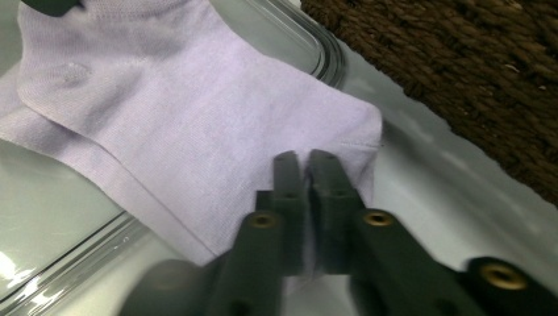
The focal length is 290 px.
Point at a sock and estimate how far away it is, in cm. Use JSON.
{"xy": [184, 119], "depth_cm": 11.1}
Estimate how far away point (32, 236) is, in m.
0.113
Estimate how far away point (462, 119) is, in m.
0.120
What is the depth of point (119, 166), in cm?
10.4
